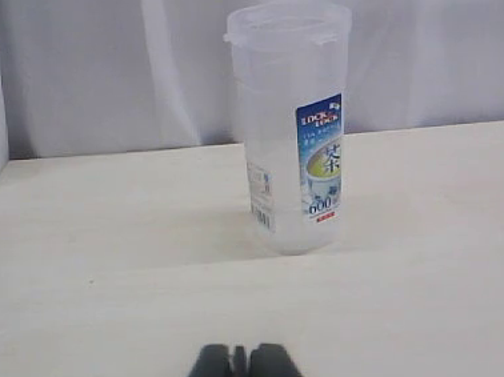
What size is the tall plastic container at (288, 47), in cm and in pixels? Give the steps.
Actual size ≈ 18.0 cm
Edges: (288, 3), (288, 252)
Size in the image = 252 − 3 = 249 px
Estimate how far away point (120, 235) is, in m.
0.543
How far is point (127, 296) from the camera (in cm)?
46.9
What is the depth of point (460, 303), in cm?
43.3
